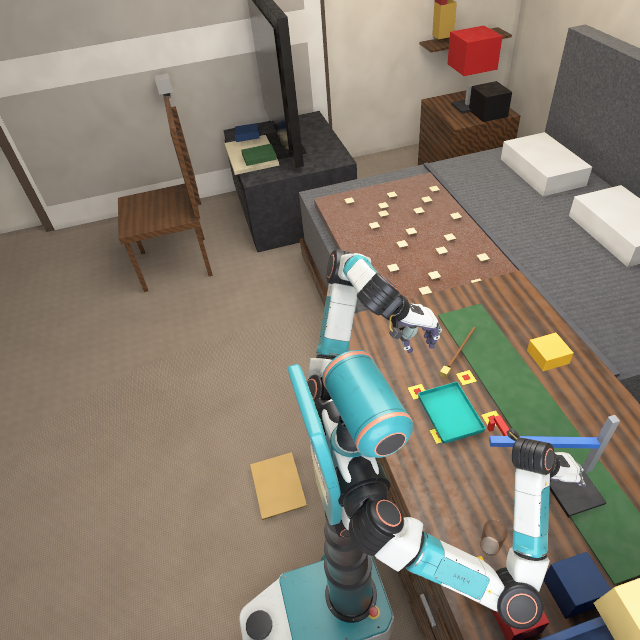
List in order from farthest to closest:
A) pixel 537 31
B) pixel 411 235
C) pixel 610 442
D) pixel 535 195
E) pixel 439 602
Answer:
pixel 537 31
pixel 535 195
pixel 411 235
pixel 610 442
pixel 439 602

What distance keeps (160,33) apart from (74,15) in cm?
53.8

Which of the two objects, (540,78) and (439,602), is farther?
(540,78)

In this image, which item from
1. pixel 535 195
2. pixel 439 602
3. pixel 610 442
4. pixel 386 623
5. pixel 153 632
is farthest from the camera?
pixel 535 195

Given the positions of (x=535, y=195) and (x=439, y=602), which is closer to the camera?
(x=439, y=602)

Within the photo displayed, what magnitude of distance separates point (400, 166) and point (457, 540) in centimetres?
369.3

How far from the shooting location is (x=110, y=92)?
3.809m

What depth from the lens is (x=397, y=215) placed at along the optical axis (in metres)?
3.094

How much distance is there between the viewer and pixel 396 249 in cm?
287.0

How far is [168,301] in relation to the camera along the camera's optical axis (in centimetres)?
364.3

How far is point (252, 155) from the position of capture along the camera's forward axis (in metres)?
3.733

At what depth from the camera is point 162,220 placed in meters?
3.490

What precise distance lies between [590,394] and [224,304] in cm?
234.6

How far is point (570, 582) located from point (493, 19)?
4.407 meters

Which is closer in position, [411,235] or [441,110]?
[411,235]

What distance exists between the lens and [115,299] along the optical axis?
3.702 meters

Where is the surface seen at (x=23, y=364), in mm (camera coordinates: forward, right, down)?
(3327, -1861, 279)

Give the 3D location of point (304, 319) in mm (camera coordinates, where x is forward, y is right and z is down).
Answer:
(3414, -100, -3)

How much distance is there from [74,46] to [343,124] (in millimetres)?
2136

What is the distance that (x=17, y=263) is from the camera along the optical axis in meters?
4.098

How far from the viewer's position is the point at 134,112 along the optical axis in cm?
394.5

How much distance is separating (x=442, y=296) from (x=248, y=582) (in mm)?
1508

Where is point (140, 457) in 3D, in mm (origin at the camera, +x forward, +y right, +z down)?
(2782, -942, 721)
